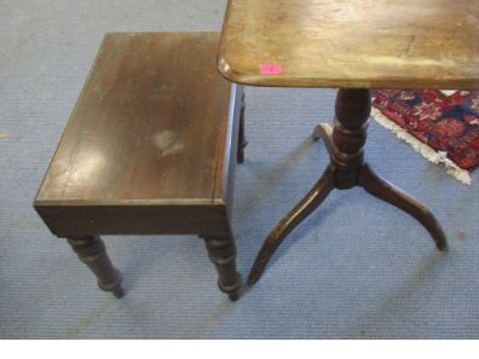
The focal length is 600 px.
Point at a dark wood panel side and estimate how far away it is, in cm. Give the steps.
Location: (134, 220)
Endpoints: (40, 215), (226, 220)
Size in pixels = √((226 - 40)² + (220 - 215)²) = 186 px
True size ≈ 36.6 cm
Depth = focal length · true size / size in pixels = 600 · 36.6 / 186 = 118.1 cm
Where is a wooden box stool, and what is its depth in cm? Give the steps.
Location: (148, 151)
Endpoints: (114, 294), (182, 33)
Size in pixels = √((182 - 114)² + (294 - 33)²) = 270 px
True size ≈ 55.6 cm
Depth = focal length · true size / size in pixels = 600 · 55.6 / 270 = 123.6 cm
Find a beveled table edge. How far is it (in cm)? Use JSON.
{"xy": [369, 84], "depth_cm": 98.4}
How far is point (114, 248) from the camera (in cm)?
157.8
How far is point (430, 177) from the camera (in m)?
1.725
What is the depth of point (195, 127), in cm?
126.1
